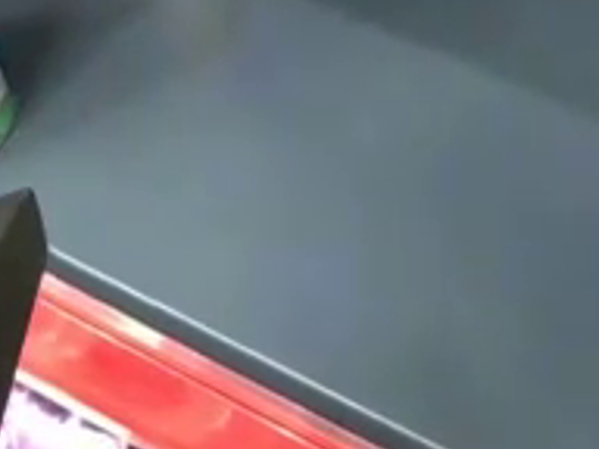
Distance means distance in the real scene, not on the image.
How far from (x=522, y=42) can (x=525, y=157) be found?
54 mm

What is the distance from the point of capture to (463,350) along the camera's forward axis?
301 mm

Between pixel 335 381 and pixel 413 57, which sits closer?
pixel 335 381

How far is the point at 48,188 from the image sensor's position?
0.337m

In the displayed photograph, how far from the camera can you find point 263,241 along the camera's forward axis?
12.76 inches

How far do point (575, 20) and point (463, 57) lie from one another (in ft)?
0.154

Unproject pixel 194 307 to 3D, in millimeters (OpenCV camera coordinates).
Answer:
(-30, 25, 311)

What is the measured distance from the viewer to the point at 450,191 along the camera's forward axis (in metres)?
0.335

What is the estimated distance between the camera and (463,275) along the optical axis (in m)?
0.316

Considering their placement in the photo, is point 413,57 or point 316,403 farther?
point 413,57

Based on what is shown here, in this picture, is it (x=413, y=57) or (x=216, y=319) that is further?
(x=413, y=57)

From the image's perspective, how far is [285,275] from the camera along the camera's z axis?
31.7 cm

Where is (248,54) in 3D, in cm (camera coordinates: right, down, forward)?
(-1.7, -6.0, 37.1)

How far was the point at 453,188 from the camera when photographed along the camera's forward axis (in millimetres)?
335

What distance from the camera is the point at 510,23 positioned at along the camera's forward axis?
37.8 centimetres

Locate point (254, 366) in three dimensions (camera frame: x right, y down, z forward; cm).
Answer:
(-1.2, 4.2, 30.0)

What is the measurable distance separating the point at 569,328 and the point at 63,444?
486 mm

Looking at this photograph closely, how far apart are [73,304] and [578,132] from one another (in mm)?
175

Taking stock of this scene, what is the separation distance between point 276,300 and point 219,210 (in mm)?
38

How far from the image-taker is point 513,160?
34.2 centimetres

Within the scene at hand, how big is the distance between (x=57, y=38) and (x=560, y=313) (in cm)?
20.1
